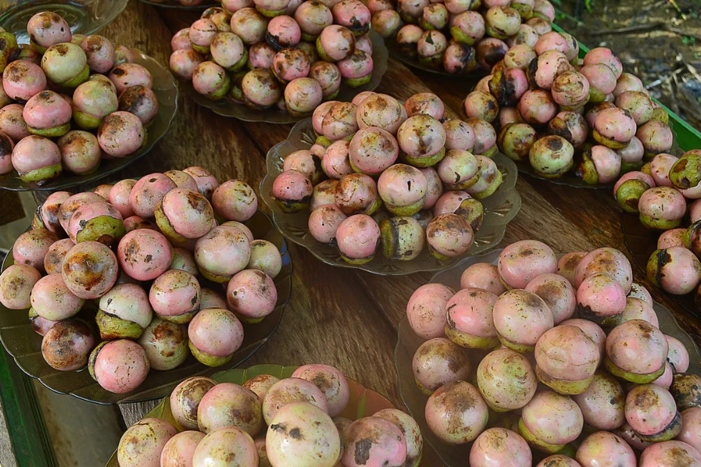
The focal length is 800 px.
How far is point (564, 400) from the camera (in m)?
0.503
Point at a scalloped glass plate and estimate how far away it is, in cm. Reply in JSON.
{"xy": [384, 265], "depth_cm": 65.9}
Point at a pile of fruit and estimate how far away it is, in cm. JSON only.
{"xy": [387, 180], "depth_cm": 64.6}
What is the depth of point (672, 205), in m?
0.689
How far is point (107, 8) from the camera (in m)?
0.912
